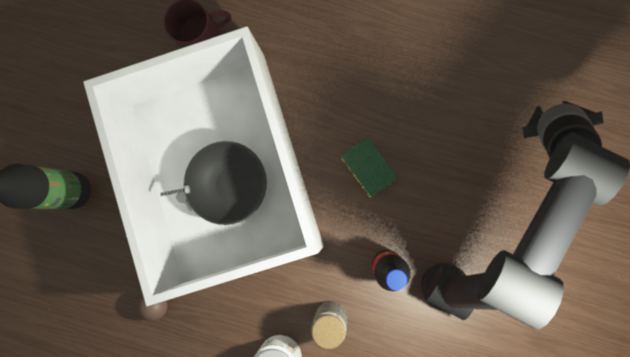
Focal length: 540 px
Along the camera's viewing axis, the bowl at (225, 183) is 1071 millimeters out.
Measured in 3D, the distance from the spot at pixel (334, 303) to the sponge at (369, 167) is 264 millimeters.
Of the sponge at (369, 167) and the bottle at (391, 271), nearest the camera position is the bottle.
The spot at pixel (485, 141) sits 1046 millimeters from the camera.
